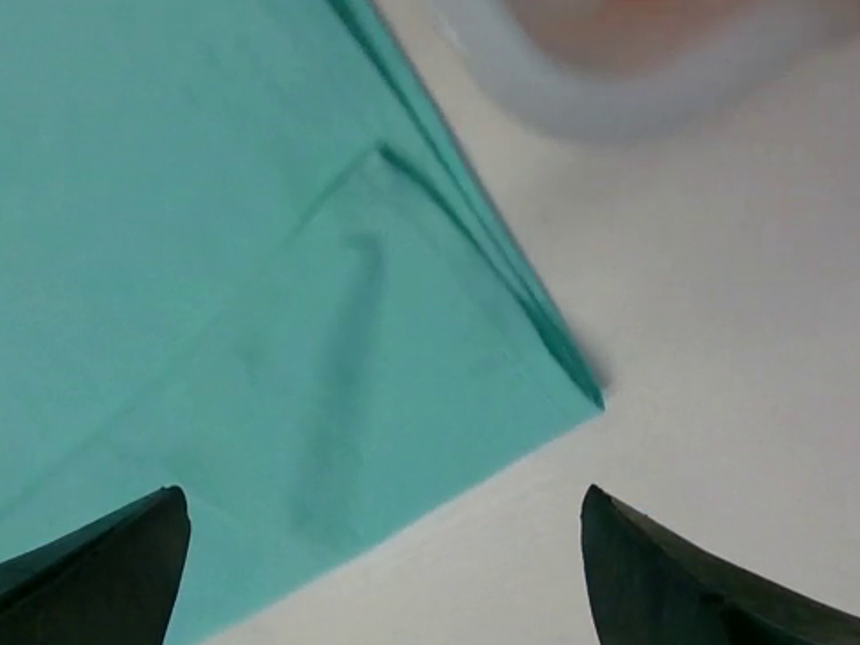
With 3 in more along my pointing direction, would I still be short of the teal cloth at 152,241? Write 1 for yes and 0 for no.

1

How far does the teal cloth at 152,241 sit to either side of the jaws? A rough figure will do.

Left by 0.10 m

